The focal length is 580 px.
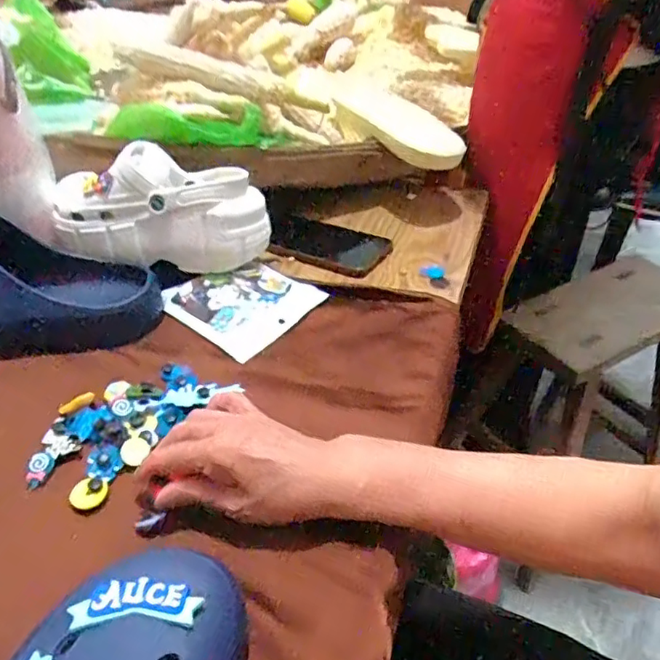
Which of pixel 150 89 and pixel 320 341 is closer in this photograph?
pixel 320 341

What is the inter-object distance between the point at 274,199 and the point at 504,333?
0.380 metres

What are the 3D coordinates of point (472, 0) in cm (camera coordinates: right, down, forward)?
(26.4, -60.9, 106.9)

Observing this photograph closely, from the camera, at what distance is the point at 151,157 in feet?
1.939

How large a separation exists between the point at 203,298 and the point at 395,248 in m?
0.219

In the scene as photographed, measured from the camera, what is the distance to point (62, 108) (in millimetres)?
956

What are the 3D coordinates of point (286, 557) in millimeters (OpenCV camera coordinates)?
(-27, 141, 359)

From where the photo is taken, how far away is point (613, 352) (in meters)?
0.827

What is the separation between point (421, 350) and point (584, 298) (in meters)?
0.493

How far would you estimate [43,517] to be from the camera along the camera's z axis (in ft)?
1.533

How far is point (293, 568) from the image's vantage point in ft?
1.160

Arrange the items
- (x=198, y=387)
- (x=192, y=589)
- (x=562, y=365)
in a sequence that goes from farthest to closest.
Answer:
1. (x=562, y=365)
2. (x=198, y=387)
3. (x=192, y=589)

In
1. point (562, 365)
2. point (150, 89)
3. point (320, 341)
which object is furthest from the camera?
point (562, 365)

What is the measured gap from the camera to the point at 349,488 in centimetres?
35.5

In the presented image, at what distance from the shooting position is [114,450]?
1.403 ft

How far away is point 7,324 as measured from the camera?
51.5 centimetres

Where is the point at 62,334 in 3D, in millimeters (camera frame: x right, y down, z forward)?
(-243, 4, 527)

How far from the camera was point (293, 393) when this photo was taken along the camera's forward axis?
0.482 m

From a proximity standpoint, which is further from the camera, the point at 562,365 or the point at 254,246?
the point at 562,365

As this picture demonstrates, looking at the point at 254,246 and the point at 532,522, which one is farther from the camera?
the point at 254,246

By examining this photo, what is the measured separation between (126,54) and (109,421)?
0.431 metres

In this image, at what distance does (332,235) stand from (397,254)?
9.8cm

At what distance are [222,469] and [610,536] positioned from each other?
0.235 meters
